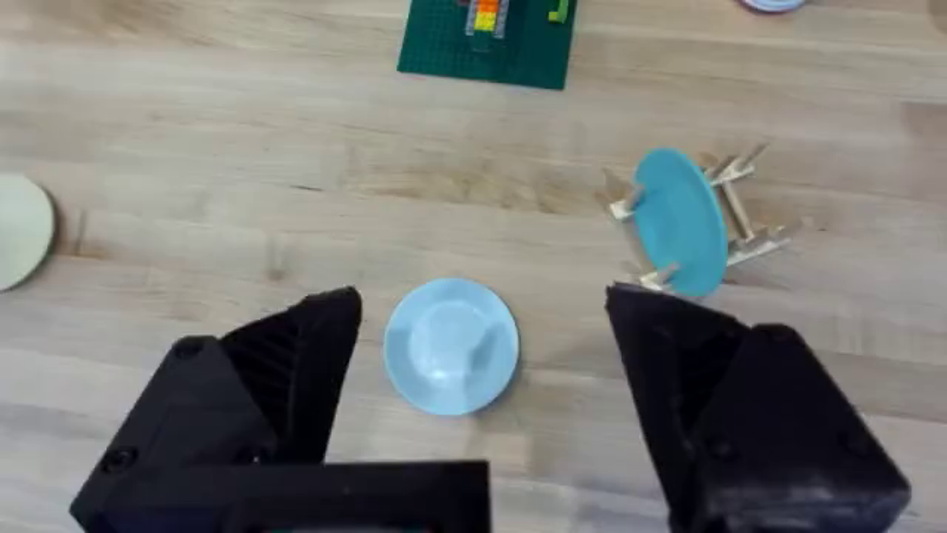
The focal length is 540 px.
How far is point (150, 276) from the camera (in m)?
0.498
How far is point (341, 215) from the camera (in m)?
0.495
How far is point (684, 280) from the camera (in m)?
0.415
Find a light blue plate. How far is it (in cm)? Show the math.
Location: (450, 345)
Edges: (382, 347), (518, 347)
Span in the image = 518 − 382 = 136 px
Real span ≈ 11.6 cm
Depth = focal length × real span / span in the image = 540 × 11.6 / 136 = 46.1 cm
